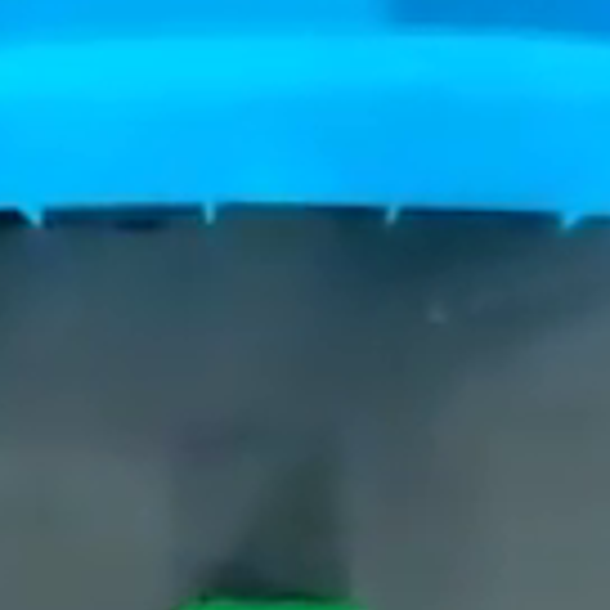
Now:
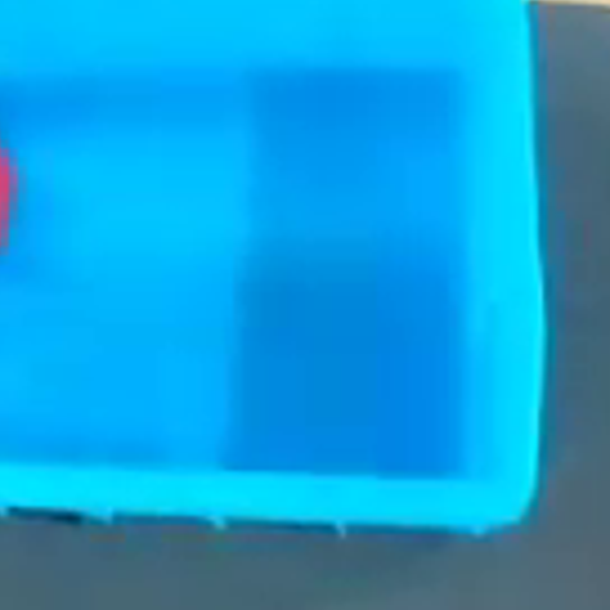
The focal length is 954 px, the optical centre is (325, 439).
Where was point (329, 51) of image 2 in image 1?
out of view
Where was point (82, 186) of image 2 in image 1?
out of view
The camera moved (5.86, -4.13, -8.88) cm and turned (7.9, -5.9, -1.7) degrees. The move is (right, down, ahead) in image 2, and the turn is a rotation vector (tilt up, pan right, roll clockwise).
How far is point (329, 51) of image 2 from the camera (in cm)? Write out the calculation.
Match in image 1: out of view, so can't triangulate
Estimated depth ≈ 29.0 cm
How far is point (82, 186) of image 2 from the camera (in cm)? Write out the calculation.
Match in image 1: out of view, so can't triangulate
Estimated depth ≈ 29.7 cm
